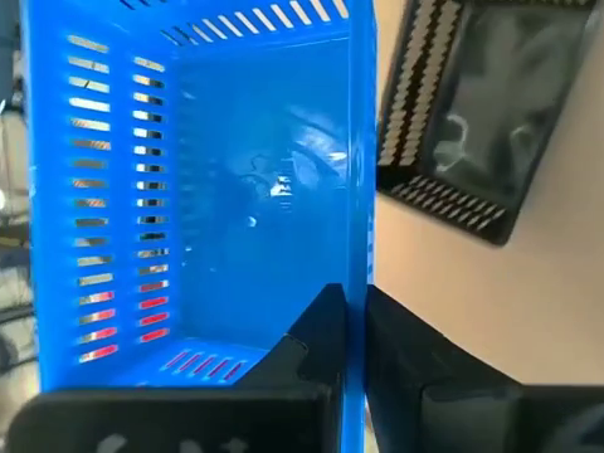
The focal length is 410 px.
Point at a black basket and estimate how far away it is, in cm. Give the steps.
Pixel: (488, 58)
Edge pixels: (394, 58), (554, 125)
Size in pixels = √((554 − 394)² + (125 − 58)²) = 173 px
Physical size ≈ 11.3 cm
Depth = focal length × physical size / size in pixels = 410 × 11.3 / 173 = 26.8 cm
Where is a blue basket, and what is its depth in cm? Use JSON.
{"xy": [203, 98], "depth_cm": 17.0}
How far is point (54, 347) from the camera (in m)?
0.138
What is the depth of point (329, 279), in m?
0.156
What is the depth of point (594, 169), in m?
0.252
